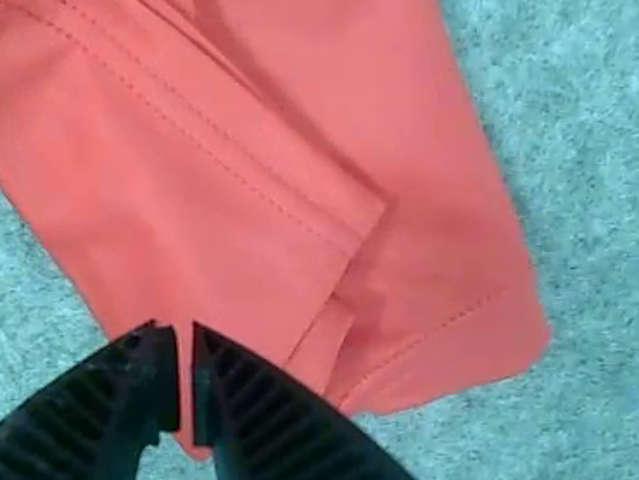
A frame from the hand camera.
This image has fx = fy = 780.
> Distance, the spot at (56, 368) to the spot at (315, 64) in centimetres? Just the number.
12.0
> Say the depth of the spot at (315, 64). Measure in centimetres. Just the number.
19.7
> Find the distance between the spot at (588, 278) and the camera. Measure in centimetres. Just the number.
23.7
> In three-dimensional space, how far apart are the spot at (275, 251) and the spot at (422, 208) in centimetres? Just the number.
4.2
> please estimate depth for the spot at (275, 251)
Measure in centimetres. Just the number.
20.6
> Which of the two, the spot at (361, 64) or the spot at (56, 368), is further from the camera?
spot at (56, 368)
